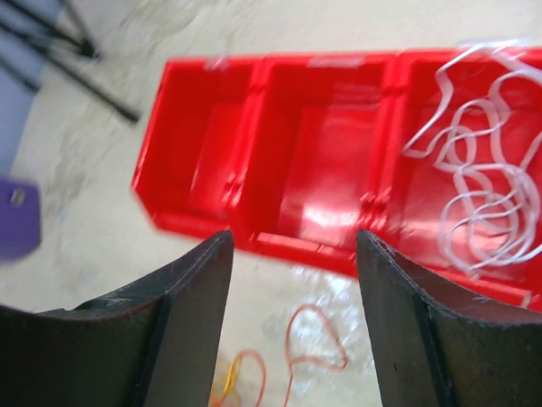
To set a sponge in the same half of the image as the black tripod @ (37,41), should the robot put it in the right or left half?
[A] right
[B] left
B

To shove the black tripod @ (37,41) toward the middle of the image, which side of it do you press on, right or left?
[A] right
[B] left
B

